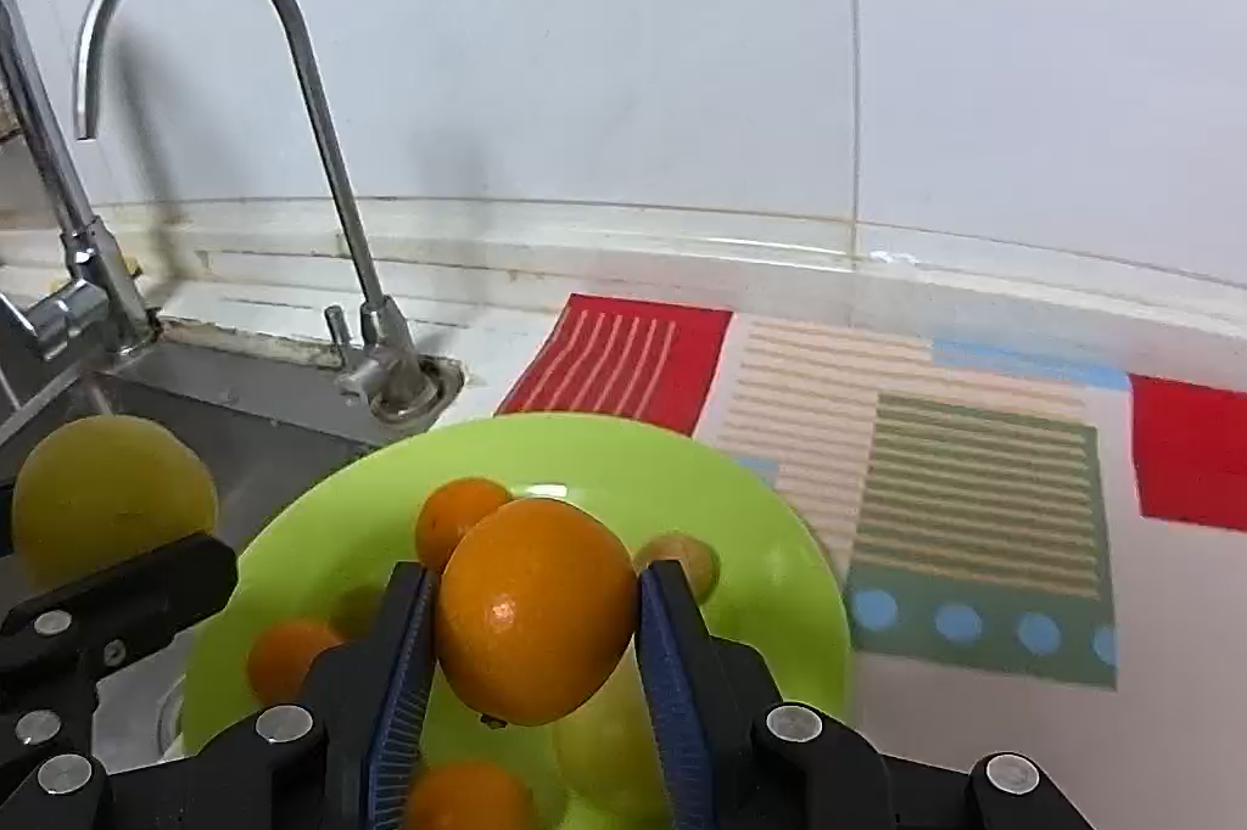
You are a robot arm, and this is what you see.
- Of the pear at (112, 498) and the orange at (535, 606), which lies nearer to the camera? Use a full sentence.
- Of the pear at (112, 498) and the orange at (535, 606), nearest the camera position is the orange.
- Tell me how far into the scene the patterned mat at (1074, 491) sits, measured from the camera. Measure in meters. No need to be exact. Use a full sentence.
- From where the picture was taken, the patterned mat at (1074, 491) is about 0.25 m away.
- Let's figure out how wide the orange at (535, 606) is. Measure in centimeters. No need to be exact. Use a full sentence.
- The estimated width of the orange at (535, 606) is 3 cm.
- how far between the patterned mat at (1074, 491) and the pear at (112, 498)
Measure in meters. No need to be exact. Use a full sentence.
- The patterned mat at (1074, 491) and the pear at (112, 498) are 0.34 m apart.
